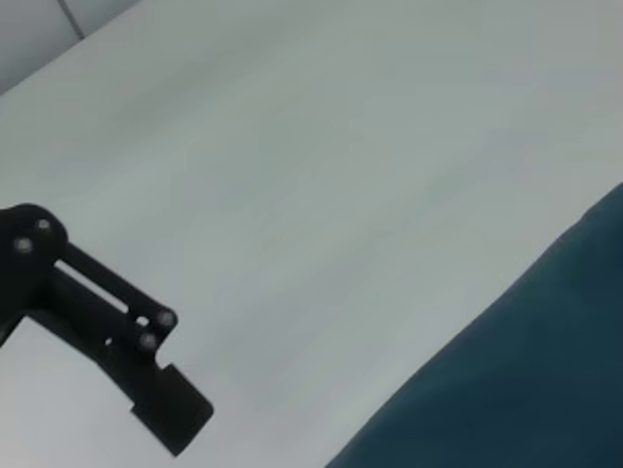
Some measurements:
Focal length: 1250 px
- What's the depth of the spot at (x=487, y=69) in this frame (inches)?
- around 23.8in
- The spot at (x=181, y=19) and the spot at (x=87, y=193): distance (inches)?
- around 6.7in
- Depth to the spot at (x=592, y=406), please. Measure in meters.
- around 0.428m
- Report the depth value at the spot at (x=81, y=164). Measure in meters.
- around 0.696m
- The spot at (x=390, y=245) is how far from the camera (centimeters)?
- around 53.3cm
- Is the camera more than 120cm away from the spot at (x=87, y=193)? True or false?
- false
